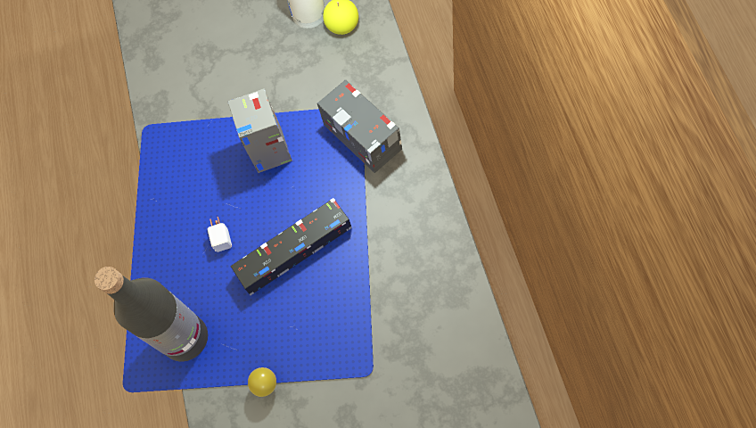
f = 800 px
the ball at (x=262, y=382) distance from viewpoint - 1.18 m
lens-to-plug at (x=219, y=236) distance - 1.29 m
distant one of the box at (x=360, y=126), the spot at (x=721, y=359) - The box at (x=360, y=126)
